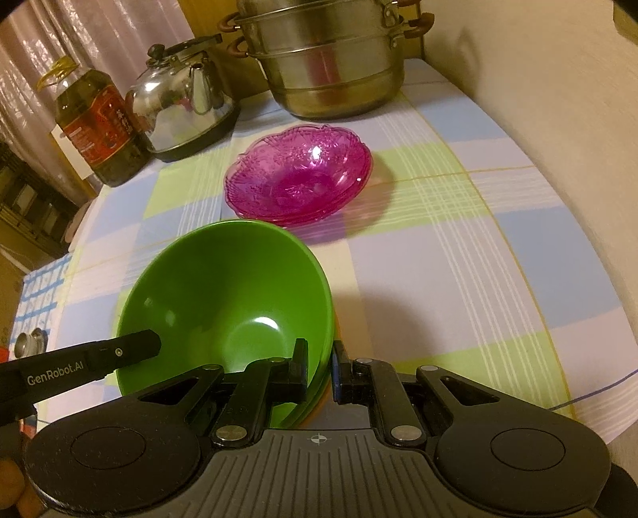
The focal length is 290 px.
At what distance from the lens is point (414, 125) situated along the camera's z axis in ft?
1.39

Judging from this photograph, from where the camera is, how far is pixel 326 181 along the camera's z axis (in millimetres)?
375

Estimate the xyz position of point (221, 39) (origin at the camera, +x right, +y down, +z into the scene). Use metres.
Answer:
(-0.195, -0.477, 0.440)

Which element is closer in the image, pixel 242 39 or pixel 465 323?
pixel 465 323

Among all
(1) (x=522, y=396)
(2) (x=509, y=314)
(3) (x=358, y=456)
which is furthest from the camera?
(2) (x=509, y=314)

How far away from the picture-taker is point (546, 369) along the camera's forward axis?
20.6 centimetres

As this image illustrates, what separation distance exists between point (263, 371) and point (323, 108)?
1.575ft

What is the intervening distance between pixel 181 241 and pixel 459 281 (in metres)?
0.25

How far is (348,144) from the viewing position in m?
0.36

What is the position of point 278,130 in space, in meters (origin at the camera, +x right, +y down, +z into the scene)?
(-0.072, -0.268, 0.506)

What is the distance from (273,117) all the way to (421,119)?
11.39 inches

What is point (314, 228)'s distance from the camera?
357 millimetres

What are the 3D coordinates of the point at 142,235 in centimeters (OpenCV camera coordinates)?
(-30.7, -6.9, 45.3)

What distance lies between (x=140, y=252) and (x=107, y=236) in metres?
0.14

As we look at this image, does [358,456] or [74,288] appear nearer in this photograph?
[358,456]

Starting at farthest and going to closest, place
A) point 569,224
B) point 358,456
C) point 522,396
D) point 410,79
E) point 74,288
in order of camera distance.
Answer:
point 410,79 > point 74,288 > point 569,224 > point 522,396 > point 358,456

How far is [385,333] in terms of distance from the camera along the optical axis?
27.0 centimetres

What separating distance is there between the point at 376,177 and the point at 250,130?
305 mm

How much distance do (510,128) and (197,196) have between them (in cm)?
53.9

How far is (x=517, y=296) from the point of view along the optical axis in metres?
0.25

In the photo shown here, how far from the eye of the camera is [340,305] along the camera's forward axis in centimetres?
29.7

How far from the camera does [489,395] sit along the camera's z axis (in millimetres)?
68

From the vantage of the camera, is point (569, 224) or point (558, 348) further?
point (569, 224)
